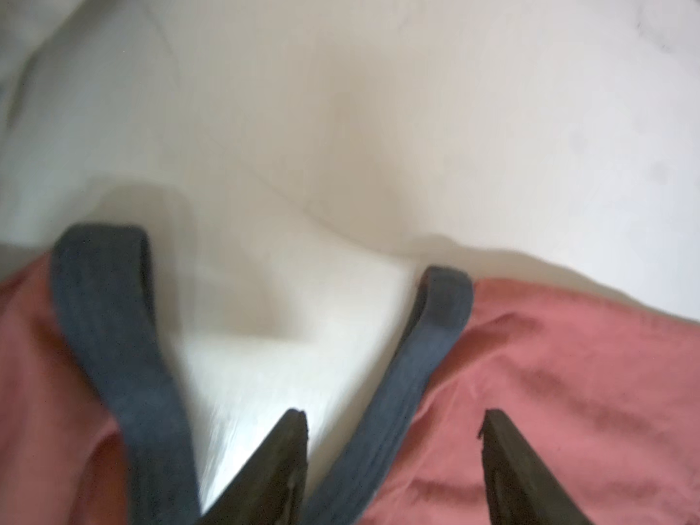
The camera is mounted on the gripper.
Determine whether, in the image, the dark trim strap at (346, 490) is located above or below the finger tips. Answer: In the image, the dark trim strap at (346, 490) is below the finger tips.
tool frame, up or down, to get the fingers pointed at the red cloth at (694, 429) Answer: Move the gripper down.
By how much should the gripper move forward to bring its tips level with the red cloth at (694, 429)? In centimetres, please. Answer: 7 centimetres from the fingertips.
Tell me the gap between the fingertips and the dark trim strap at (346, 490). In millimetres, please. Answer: 48 millimetres.
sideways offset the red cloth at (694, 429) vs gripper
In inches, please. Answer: Maybe 7 inches to the right.
